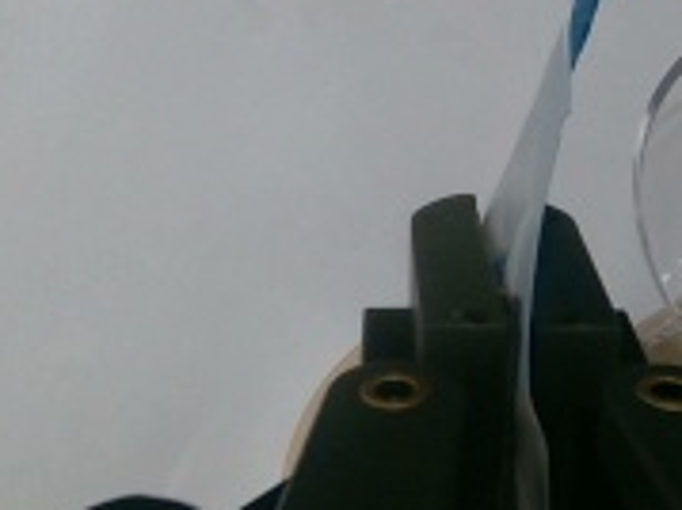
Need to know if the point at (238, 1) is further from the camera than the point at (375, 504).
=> Yes
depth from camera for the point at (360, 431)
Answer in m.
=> About 0.073 metres.
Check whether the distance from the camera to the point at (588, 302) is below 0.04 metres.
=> No
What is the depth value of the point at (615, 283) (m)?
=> Maybe 0.261 metres.
